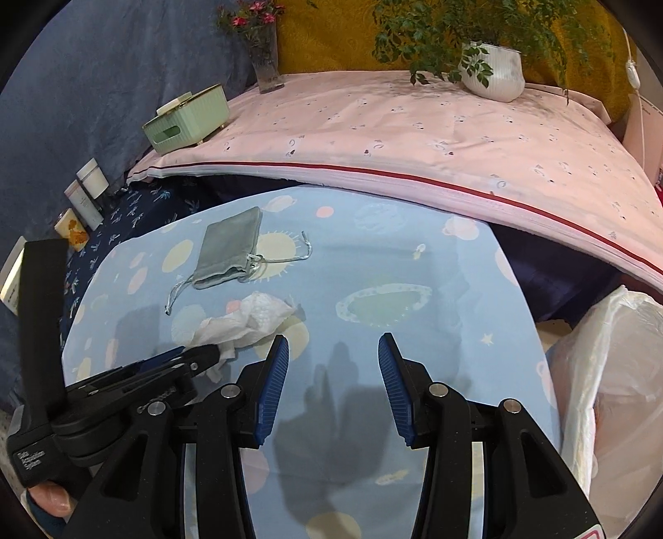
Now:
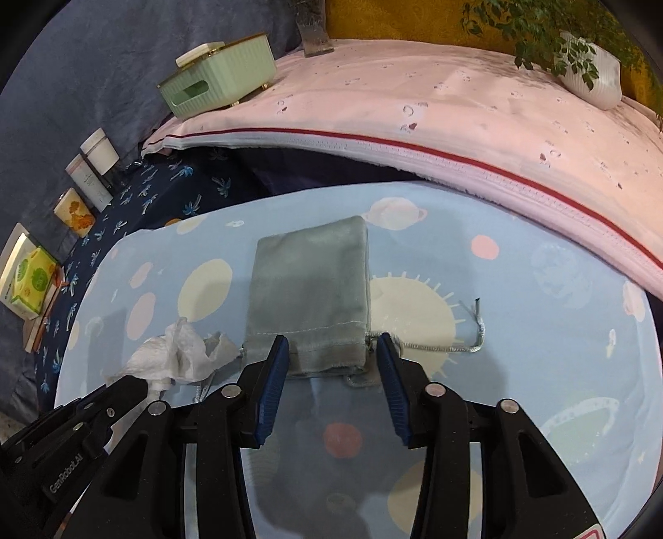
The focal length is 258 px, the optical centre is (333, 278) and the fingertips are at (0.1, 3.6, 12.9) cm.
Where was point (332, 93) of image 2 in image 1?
[257, 135]
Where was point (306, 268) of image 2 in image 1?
[229, 235]
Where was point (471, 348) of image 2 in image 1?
[303, 257]
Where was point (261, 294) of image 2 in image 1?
[205, 250]
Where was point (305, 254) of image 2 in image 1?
[229, 229]
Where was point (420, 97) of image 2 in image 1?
[310, 130]
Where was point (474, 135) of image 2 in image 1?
[324, 150]
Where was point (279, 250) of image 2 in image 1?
[217, 229]
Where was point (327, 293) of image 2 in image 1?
[236, 243]
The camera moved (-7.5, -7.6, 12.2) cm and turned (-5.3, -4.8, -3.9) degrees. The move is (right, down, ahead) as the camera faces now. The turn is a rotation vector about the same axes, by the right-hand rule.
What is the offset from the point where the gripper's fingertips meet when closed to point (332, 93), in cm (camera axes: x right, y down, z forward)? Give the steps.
In image 1: (257, 135)
Lens distortion: too large to triangulate
Depth ≈ 21.7 cm
Right of the camera ≈ -0.1 cm
Down from the camera ≈ -19.2 cm
From the fingertips = (right, down, depth) - fingertips = (-0.1, -19.2, 21.7) - (0.1, 3.6, 12.9) = (-0.2, -22.8, 8.8) cm
Between the fingers? no
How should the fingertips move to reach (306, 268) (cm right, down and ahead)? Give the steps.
In image 1: (229, 235)
Lens distortion: too large to triangulate
Depth ≈ 15.3 cm
Right of the camera = (x - centre x) · depth / focal length = (306 - 333) · 15.3 / 258 = -1.6 cm
Down from the camera = (y - centre y) · depth / focal length = (268 - 278) · 15.3 / 258 = -0.6 cm
From the fingertips = (right, down, depth) - fingertips = (-1.6, -0.6, 15.3) - (0.1, 3.6, 12.9) = (-1.7, -4.2, 2.4) cm
Between the fingers? no
